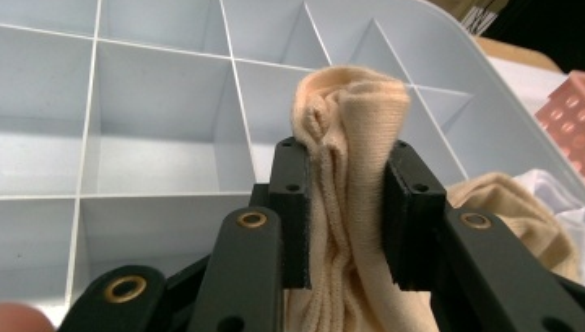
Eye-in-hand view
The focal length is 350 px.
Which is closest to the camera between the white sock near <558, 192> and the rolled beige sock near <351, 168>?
rolled beige sock
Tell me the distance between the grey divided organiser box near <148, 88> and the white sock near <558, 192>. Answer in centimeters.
23.6
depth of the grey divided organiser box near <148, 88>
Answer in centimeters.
18.1
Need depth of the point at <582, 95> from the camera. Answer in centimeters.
27.6
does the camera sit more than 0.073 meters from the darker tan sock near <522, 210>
yes
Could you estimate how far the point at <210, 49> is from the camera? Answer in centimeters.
22.6
